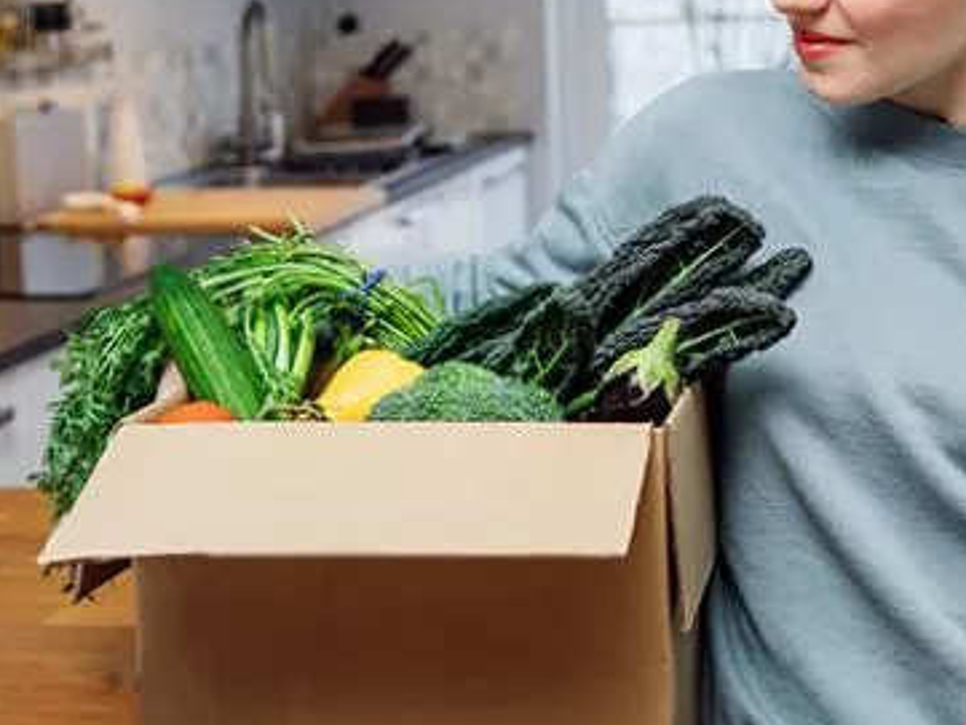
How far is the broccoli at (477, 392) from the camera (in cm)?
102.1
